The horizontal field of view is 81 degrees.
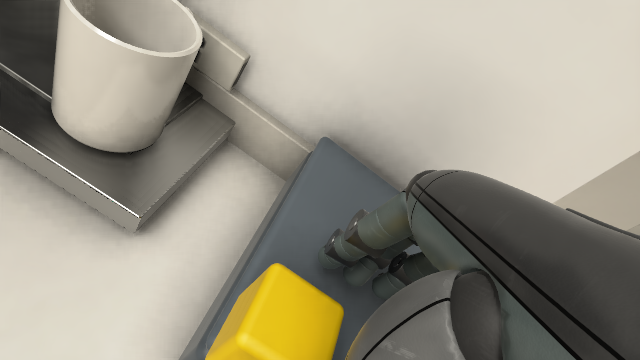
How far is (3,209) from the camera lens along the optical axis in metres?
0.242

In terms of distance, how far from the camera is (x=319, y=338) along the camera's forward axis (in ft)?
0.552

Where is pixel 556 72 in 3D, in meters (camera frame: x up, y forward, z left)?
(0.080, 0.281, -0.177)

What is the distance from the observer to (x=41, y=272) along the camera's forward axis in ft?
0.764

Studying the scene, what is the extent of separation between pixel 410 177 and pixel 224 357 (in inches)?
10.16

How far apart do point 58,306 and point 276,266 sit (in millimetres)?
149

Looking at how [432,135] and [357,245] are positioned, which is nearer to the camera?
[357,245]

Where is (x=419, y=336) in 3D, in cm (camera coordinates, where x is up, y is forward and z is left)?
(-3.4, 8.2, -2.2)

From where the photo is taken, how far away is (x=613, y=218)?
1.979 feet

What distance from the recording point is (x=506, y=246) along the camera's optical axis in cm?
8.2

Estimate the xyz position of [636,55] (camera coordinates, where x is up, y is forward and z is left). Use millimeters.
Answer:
(86, 261, -220)

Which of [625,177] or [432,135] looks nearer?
[432,135]

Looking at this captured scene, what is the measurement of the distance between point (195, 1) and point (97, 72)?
0.143m

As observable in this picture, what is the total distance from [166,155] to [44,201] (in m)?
0.087

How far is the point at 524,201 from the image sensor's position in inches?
3.69

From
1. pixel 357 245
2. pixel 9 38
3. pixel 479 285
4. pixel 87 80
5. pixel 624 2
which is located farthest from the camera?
pixel 9 38

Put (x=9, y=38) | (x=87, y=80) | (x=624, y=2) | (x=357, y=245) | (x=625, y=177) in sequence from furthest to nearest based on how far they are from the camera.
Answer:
(x=625, y=177) > (x=9, y=38) > (x=624, y=2) > (x=87, y=80) > (x=357, y=245)

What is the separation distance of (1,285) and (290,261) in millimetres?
168

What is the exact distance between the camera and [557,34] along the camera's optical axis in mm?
267

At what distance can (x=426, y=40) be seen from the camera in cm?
29.4

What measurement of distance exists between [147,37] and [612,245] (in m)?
0.305

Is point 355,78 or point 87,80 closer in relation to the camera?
point 87,80

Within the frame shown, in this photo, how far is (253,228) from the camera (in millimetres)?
341
